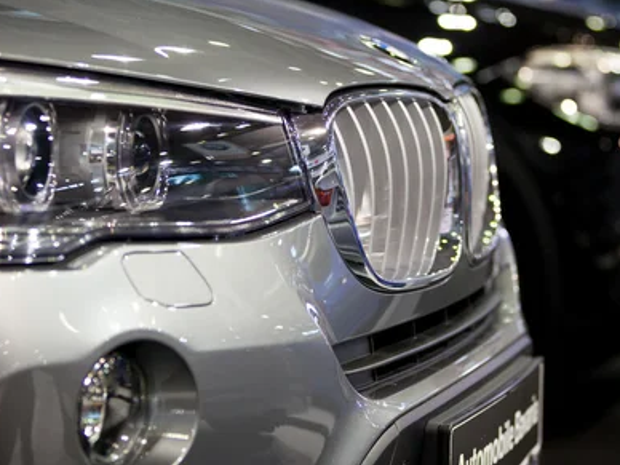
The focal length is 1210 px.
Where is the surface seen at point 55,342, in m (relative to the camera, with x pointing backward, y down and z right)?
(-1.13, 0.10, -0.24)

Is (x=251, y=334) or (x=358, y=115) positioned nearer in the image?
(x=251, y=334)

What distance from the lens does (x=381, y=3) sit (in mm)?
3089

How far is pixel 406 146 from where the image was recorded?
168 cm

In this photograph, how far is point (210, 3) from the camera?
1696 mm

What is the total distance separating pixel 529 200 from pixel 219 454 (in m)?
1.71

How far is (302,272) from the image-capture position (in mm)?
1349

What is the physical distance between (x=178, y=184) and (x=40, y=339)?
285 millimetres

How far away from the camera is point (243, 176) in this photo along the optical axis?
1.38m

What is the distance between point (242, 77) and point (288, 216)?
0.17 metres

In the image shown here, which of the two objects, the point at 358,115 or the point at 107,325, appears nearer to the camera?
the point at 107,325

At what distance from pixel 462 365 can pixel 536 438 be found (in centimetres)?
33

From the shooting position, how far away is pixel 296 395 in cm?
130

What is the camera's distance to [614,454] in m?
3.05

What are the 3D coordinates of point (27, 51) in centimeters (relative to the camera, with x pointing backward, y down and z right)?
(-125, -19, -29)

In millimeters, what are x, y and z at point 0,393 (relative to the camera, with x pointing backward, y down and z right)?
(-1097, 147, -281)

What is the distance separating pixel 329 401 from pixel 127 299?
289 mm

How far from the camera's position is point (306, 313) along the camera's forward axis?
134 centimetres

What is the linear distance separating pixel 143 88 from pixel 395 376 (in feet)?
1.69

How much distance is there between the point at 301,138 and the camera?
1.45 m

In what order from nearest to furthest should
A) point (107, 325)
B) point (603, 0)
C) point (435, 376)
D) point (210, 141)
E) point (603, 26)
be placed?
point (107, 325), point (210, 141), point (435, 376), point (603, 26), point (603, 0)

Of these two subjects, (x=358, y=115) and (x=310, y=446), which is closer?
(x=310, y=446)

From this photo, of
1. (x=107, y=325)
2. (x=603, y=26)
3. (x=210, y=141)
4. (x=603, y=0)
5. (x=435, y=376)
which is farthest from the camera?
(x=603, y=0)
